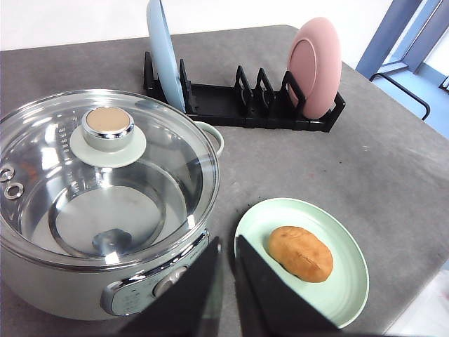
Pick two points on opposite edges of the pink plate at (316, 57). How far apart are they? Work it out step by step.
True size ≈ 19.2 cm
Opposite edges: (314, 18), (314, 119)
Size in pixels = 119 - 18 = 101 px
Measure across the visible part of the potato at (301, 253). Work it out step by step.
True size ≈ 6.3 cm
Opposite edges: (286, 270), (316, 237)
Size in pixels = sqrt((316 - 286)^2 + (270 - 237)^2) = 45 px
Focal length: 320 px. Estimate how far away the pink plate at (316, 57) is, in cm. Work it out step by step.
Distance from the camera = focal length * true size / size in pixels = 320 * 19.2 / 101 = 60.8 cm
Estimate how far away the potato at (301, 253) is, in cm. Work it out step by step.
Distance from the camera = focal length * true size / size in pixels = 320 * 6.3 / 45 = 44.8 cm
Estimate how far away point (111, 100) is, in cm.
41.0
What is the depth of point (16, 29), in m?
0.63
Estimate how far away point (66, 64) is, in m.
0.66
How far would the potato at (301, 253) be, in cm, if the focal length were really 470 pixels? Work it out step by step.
Distance from the camera = focal length * true size / size in pixels = 470 * 6.3 / 45 = 65.8 cm
